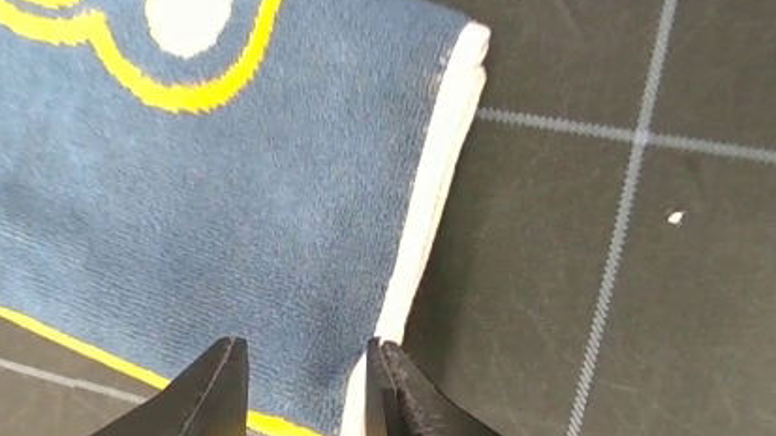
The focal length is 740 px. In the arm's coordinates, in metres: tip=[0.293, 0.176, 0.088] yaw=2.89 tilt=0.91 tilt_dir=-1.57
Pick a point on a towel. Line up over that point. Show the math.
Towel: at (149, 141)
Going straight down, the gripper lands at: (362, 337)
Offset right in the image ≈ -0.065 m
Offset up in the image ≈ 0.056 m
Image right, in the arm's axes = (cos(yaw), sin(yaw)) = (cos(2.89), sin(2.89)) = (-0.969, 0.249)
Image up, in the arm's axes = (-sin(yaw), cos(yaw)) = (-0.249, -0.969)
Move = offset right × image right + offset up × image up = -0.065 × (-0.969, 0.249) + 0.056 × (-0.249, -0.969) = (0.049, -0.070) m
Target = tip + move = (0.293, 0.176) + (0.049, -0.070) = (0.342, 0.106) m
Distance to move = √(0.049² + (-0.070)²) = 0.085 m
Lined up to begin with (within 0.02 m)? 0.085 ≥ 0.02, so no
